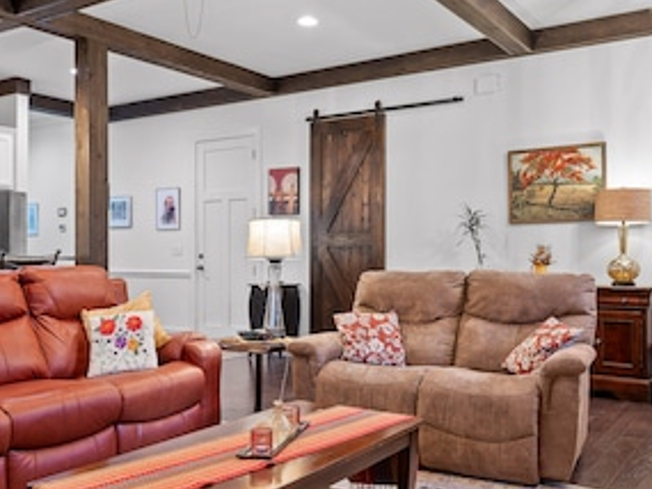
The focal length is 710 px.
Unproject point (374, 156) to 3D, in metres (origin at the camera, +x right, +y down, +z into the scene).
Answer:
(0.48, -0.86, 6.91)

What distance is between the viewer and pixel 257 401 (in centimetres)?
472

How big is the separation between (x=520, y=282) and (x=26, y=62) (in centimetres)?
539

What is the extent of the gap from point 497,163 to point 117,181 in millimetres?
4941

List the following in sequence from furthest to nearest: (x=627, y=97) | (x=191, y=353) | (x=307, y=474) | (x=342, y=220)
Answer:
1. (x=342, y=220)
2. (x=627, y=97)
3. (x=191, y=353)
4. (x=307, y=474)

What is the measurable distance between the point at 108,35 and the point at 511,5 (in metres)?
3.18

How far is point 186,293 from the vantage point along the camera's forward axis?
8.35 metres

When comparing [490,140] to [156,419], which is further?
[490,140]

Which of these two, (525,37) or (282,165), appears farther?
(282,165)

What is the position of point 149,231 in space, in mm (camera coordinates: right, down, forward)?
(-2108, -151, 8700)

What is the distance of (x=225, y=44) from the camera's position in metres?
6.36

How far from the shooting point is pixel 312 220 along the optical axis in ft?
24.1

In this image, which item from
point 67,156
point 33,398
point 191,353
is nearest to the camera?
point 33,398

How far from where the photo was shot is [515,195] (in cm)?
611

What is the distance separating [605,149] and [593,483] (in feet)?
10.6

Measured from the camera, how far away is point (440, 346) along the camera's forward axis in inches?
159

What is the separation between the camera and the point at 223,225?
8043 millimetres

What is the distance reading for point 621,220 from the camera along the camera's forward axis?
5.20 m

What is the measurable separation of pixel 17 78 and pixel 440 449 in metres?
6.34

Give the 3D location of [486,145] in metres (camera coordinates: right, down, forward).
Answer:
(1.44, -0.89, 6.29)

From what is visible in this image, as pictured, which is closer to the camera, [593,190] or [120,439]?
[120,439]

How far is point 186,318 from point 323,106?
9.81ft

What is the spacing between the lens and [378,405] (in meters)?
3.62
